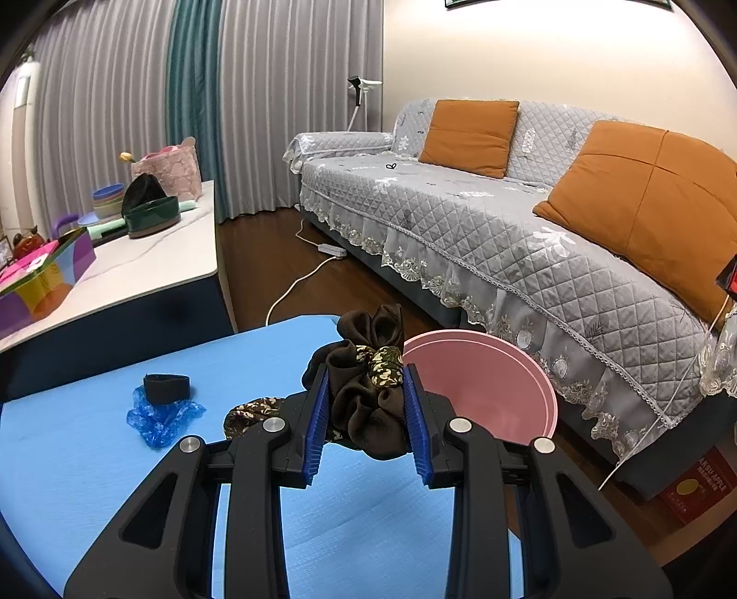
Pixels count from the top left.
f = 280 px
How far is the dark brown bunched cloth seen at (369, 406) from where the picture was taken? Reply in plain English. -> 104 millimeters or so.
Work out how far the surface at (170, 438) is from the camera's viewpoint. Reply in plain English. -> About 214 millimeters.
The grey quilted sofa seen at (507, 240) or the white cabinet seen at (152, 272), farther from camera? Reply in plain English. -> The grey quilted sofa is further.
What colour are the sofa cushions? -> The sofa cushions are orange-brown.
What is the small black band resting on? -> The black band is on a crumpled piece of blue plastic.
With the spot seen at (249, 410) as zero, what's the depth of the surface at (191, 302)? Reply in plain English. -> The surface at (191, 302) is 205 millimeters farther back.
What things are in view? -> Sofa, cushions, curtains, tub, bunched cloth, gripper, cabinet, power strip
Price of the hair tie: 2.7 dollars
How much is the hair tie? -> 2.7 dollars
